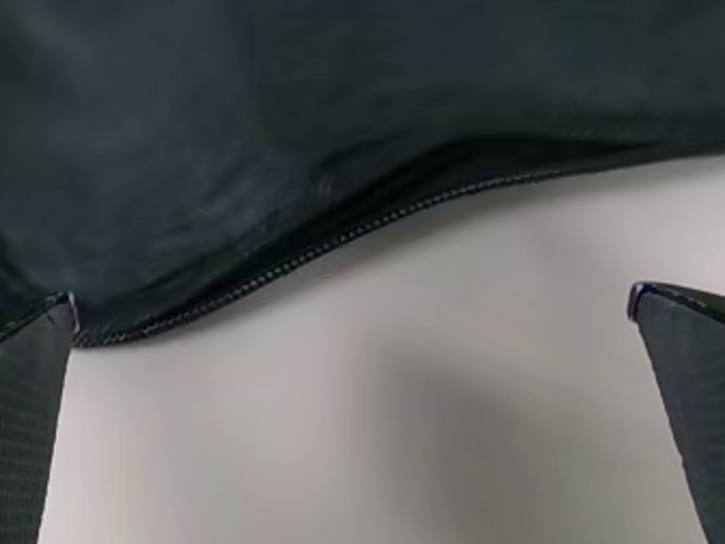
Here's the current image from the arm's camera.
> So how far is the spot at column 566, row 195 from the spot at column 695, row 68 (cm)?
3.6
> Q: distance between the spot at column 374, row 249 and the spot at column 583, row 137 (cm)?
4.5
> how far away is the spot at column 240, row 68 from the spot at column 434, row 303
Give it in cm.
6.9
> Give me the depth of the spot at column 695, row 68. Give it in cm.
17.1
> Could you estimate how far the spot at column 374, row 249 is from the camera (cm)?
16.6
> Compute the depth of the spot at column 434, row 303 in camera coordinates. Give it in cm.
16.0
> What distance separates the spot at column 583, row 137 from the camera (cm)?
16.5
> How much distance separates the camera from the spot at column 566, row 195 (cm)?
16.6
